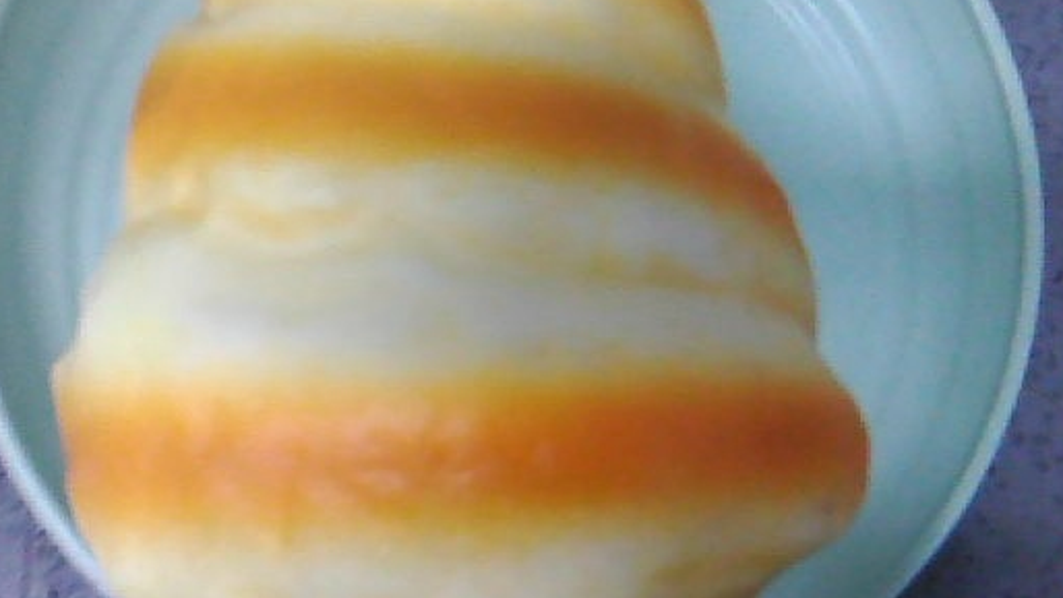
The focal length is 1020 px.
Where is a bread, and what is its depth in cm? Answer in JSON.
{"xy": [460, 421], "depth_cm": 7.5}
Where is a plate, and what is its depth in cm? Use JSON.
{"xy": [873, 79], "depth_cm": 20.0}
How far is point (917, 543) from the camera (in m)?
0.190
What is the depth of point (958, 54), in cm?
18.9
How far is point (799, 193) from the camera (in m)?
0.207
